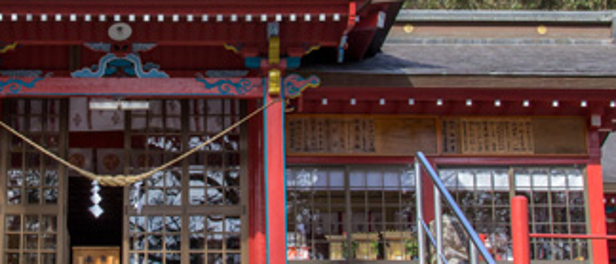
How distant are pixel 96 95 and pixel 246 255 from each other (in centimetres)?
289

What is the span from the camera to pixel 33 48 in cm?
1144

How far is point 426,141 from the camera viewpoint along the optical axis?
1272 cm

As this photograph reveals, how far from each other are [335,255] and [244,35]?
11.3 ft

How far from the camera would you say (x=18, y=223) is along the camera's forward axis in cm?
1157

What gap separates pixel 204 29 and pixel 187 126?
2.04 m

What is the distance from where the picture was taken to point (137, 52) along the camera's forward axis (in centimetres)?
1104

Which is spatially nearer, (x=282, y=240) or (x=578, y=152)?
(x=282, y=240)

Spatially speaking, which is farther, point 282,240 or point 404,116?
point 404,116

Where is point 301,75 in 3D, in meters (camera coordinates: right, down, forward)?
(-0.09, -0.68, 11.21)

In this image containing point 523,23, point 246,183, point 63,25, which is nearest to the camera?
point 63,25

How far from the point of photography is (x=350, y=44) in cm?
1194

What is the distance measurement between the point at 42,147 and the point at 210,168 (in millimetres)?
2184

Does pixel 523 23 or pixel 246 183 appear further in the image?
pixel 523 23

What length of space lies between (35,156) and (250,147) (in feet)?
9.18

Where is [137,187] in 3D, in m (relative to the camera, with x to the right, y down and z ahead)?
(-2.21, 0.72, 12.01)

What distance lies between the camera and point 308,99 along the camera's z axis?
1198 centimetres

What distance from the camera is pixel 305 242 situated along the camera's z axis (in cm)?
1246

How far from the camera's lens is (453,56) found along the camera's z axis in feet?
44.6

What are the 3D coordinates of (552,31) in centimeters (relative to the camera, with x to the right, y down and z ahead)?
(363, -153, 1472)

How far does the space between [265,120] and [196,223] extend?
201 cm

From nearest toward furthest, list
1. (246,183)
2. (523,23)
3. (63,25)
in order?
1. (63,25)
2. (246,183)
3. (523,23)

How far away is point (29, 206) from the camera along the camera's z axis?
11.5 m
